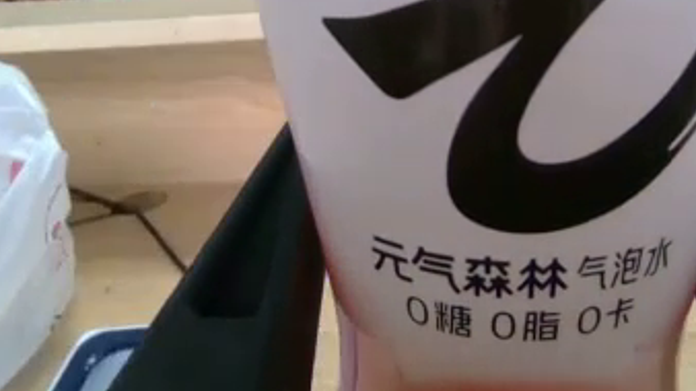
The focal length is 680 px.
Give the depth of the surface at <692, 184> relative to the camera. Answer: 74 millimetres
Guess how far the surface at <373, 40> is from the lens. Answer: 67 millimetres
Distance between the surface at <373, 40> and the surface at <690, 198> please Answer: 42 millimetres
